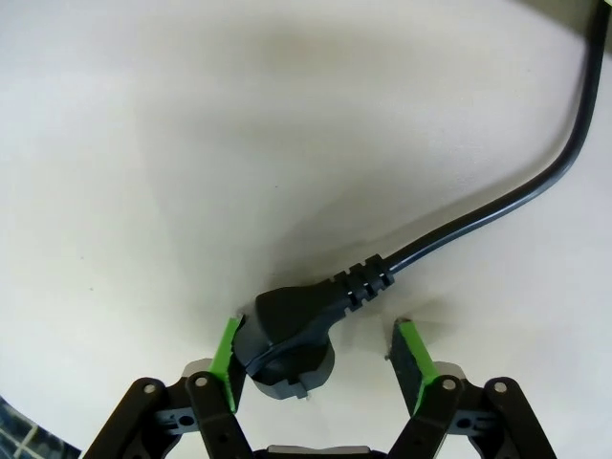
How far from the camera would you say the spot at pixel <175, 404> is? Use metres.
0.091
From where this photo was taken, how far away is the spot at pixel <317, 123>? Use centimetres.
11.8
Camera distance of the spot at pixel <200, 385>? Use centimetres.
9.3
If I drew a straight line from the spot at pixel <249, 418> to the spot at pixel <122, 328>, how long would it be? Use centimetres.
8.9
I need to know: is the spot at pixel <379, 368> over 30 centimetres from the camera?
No
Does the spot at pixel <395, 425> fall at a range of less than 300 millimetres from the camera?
Yes
